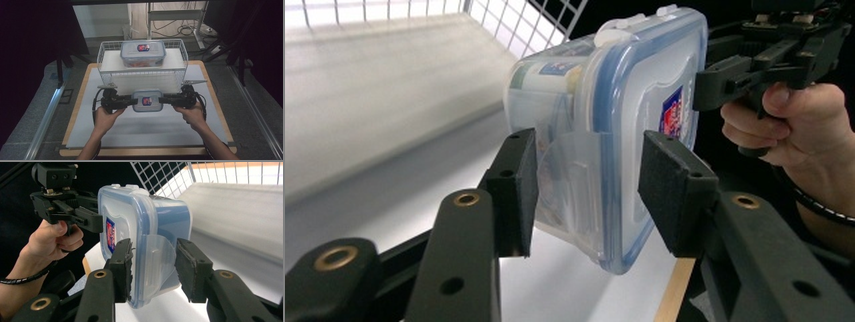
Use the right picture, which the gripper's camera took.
(1) More than 5 cm between the camera and the container at (608, 121)?
(1) No
(2) Yes
Solution: (2)
(2) Estimate depth: the spot at (735, 279).
(1) 10 cm
(2) 7 cm
Solution: (2)
(3) Between the spot at (552, 188) and the spot at (425, 192), which is nearer the lens?
(1) the spot at (552, 188)
(2) the spot at (425, 192)
Solution: (1)
